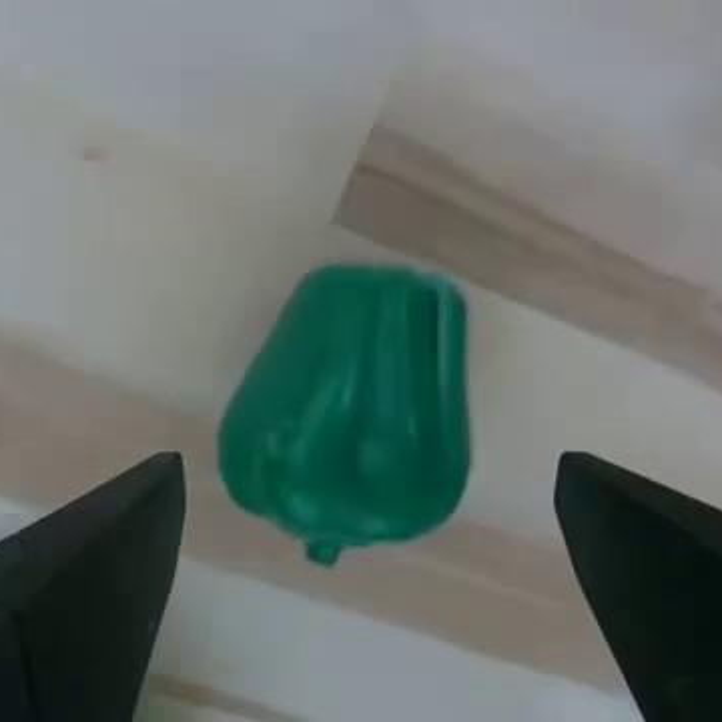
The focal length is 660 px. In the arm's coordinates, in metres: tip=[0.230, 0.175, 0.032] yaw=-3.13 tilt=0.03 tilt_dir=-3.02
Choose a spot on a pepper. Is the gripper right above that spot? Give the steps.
Pepper: at (349, 410)
Going straight down, the gripper lands at: (372, 476)
Offset right in the picture ≈ -0.004 m
Offset up in the picture ≈ 0.010 m
Picture right, in the arm's axes = (cos(yaw), sin(yaw)) = (cos(-3.13), sin(-3.13)) = (-1.000, -0.012)
Picture up, in the arm's axes = (-sin(yaw), cos(yaw)) = (0.012, -1.000)
Move = offset right × picture right + offset up × picture up = -0.004 × (-1.000, -0.012) + 0.010 × (0.012, -1.000) = (0.004, -0.010) m
Goal = tip + move = (0.230, 0.175) + (0.004, -0.010) = (0.234, 0.165) m
Distance to move = √(0.004² + (-0.010)²) = 0.011 m
Lined up (within 0.02 m)? 0.011 < 0.02, so yes
